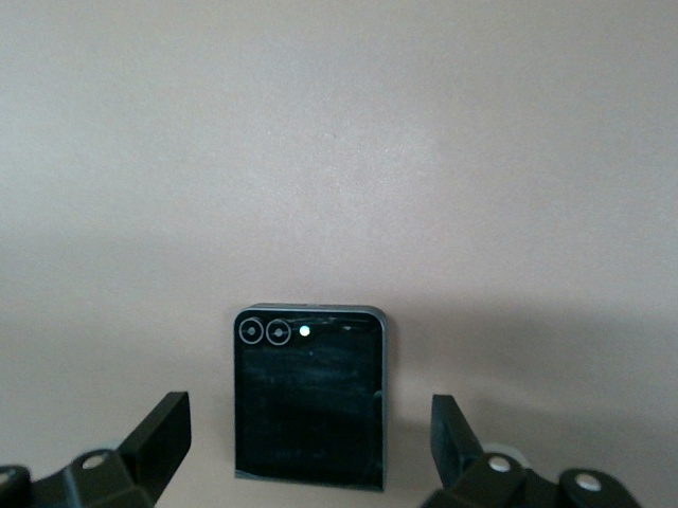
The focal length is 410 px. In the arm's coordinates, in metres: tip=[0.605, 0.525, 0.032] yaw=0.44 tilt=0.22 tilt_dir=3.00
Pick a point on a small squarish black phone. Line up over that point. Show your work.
Small squarish black phone: pixel (309, 397)
Where the gripper would land: (326, 388)
Gap right in the picture ≈ -0.008 m
Gap up in the picture ≈ -0.005 m
Picture right, in the arm's axes = (cos(yaw), sin(yaw)) = (cos(0.44), sin(0.44)) = (0.905, 0.426)
Picture up, in the arm's axes = (-sin(yaw), cos(yaw)) = (-0.426, 0.905)
Move = gap right · picture right + gap up · picture up = -0.008 · (0.905, 0.426) + (-0.005) · (-0.426, 0.905) = (-0.005, -0.008) m
New position = tip + move = (0.605, 0.525) + (-0.005, -0.008) = (0.600, 0.517) m
Length of the move = √((-0.005)² + (-0.008)²) = 0.009 m
Lined up before moving (within 0.02 m)? 0.009 < 0.02, so yes
